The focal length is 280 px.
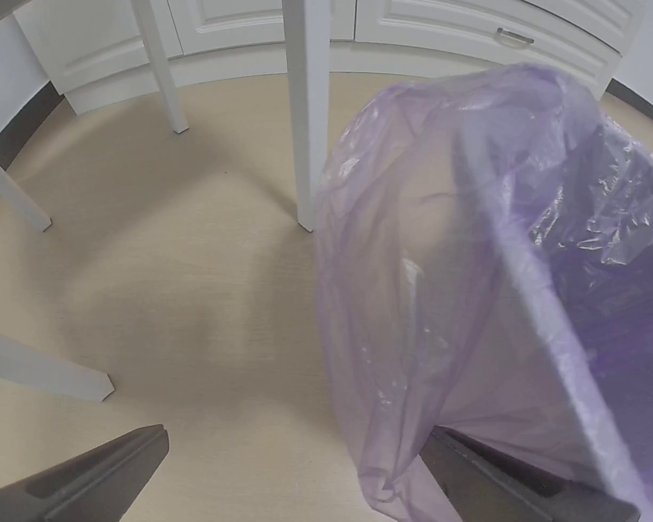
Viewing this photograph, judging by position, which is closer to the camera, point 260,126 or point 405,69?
point 260,126

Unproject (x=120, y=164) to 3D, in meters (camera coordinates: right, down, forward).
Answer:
(-0.395, -0.203, 0.448)

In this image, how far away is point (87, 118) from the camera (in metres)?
0.572

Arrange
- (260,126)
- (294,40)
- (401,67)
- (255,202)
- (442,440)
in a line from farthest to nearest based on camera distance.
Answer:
(401,67), (260,126), (255,202), (294,40), (442,440)

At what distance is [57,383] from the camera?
16.7 cm

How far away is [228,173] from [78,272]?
28.3cm

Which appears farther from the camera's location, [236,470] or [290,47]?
[236,470]

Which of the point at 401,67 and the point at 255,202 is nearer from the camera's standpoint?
the point at 255,202

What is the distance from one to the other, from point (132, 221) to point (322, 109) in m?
0.333

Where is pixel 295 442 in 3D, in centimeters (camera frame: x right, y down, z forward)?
(-2.6, 17.4, 23.2)

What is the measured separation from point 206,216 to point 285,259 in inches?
5.50

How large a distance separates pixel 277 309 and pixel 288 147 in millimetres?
297

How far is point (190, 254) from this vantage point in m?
0.340

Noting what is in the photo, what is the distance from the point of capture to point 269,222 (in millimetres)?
374

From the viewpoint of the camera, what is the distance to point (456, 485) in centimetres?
6.4

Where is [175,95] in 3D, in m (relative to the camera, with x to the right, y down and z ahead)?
(-0.267, -0.317, 0.435)

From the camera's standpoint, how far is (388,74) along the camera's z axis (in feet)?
2.162

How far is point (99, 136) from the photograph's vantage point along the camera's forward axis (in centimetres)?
51.2

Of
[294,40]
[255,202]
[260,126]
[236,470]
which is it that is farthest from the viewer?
[260,126]

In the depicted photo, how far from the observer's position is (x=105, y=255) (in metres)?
0.336

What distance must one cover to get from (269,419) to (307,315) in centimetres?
11.9

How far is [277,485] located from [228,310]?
0.639ft

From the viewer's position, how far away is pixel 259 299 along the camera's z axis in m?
0.312
